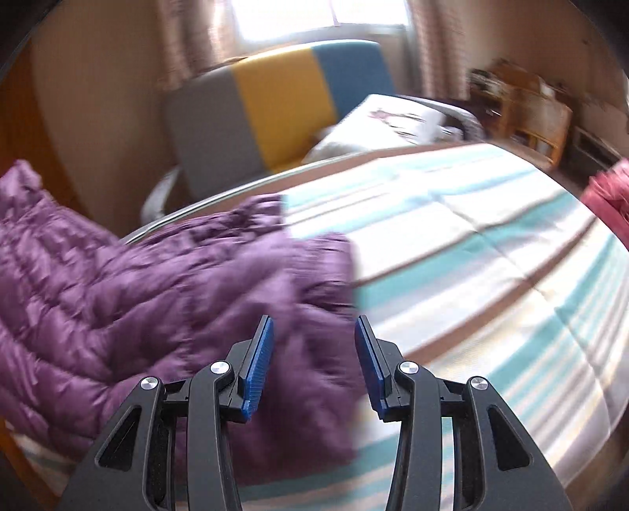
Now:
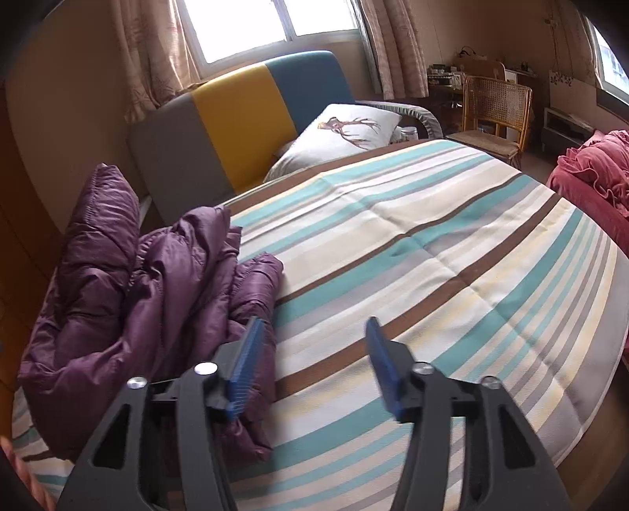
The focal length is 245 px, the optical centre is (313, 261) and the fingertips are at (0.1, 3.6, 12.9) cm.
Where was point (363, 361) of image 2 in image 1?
[453, 353]
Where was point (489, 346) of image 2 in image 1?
[552, 347]
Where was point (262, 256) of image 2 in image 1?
[331, 234]
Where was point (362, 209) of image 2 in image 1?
[430, 200]
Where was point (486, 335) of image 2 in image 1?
[550, 335]
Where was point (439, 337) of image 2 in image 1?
[515, 333]
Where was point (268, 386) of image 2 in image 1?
[355, 376]
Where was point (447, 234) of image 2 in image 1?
[511, 237]
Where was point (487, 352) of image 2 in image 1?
[551, 351]
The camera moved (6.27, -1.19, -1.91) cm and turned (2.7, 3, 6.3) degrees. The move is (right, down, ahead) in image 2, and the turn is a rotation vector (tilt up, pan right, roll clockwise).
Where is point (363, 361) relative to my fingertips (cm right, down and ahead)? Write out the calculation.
In image 1: (453, 353)
Lens distortion: too large to triangulate
Depth by eye ≈ 16.9 cm
Right of the camera ≈ 3.7 cm
Down from the camera ≈ 7.4 cm
Offset = (right, down, depth) - fingertips = (3.7, 7.4, 16.9) - (0.1, 3.6, 12.9) = (3.6, 3.8, 4.0) cm
If I closed now, would that point be between the fingertips? no
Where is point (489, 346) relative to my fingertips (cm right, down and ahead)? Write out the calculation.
In image 1: (552, 347)
Lens distortion: too large to triangulate
Depth by eye ≈ 13.8 cm
Right of the camera ≈ 13.1 cm
Down from the camera ≈ 6.4 cm
Offset = (right, down, depth) - fingertips = (13.1, 6.4, 13.8) - (0.1, 3.6, 12.9) = (13.0, 2.8, 0.9) cm
If I closed now, would that point be between the fingertips? no
